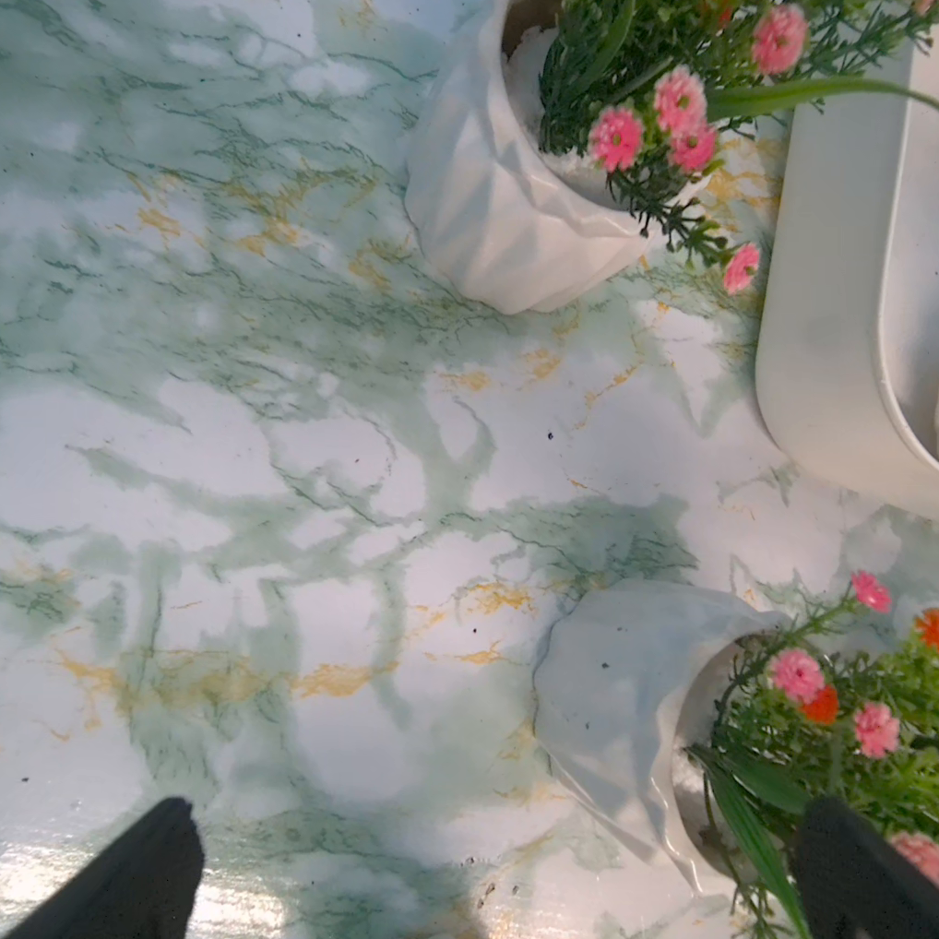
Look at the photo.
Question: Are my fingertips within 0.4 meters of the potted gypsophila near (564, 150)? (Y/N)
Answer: Y.

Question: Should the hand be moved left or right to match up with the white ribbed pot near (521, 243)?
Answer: Right.

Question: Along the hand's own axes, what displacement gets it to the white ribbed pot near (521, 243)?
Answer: Right by 0.012 meters, up by 0.062 meters and forward by 0.151 meters.

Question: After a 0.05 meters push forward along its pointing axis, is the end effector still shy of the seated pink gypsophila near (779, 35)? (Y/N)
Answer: Y.

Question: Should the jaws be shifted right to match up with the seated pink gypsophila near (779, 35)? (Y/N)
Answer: Y.

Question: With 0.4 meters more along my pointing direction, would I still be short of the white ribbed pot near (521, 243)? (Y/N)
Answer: N.

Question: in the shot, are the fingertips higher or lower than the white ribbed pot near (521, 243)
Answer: Lower.

